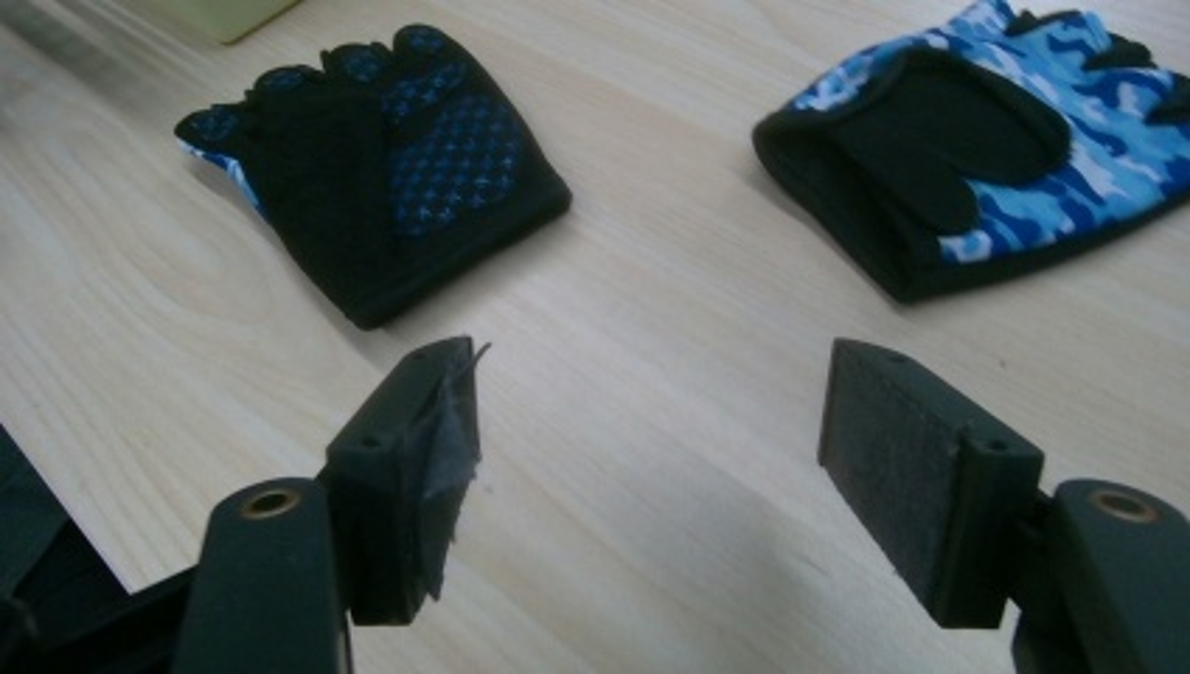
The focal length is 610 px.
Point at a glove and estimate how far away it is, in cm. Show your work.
Location: (377, 150)
Edge pixels: (274, 226), (497, 89)
Size in pixels = √((497 − 274)² + (226 − 89)²) = 262 px
Actual size ≈ 7.7 cm
Depth = focal length × actual size ÷ size in pixels = 610 × 7.7 ÷ 262 = 17.9 cm
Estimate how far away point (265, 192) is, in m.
0.171
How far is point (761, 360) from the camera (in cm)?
15.0
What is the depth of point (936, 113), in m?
0.165
